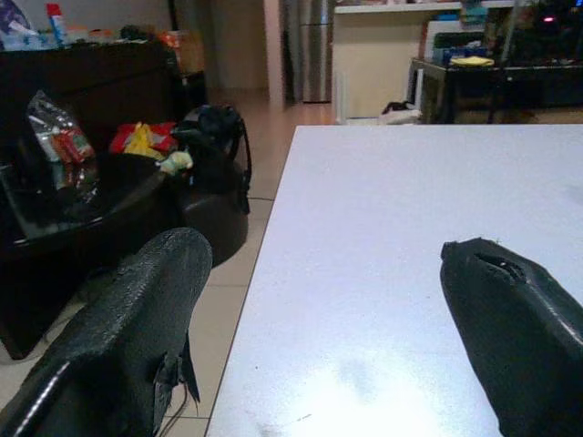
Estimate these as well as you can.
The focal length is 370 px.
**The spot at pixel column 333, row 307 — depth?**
0.288 m.

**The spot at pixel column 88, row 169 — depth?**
1.204 m.

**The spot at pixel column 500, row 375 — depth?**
0.076 m.

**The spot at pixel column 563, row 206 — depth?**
0.434 m.

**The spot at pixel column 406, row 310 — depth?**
0.283 m.

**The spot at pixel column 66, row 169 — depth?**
1.191 m.

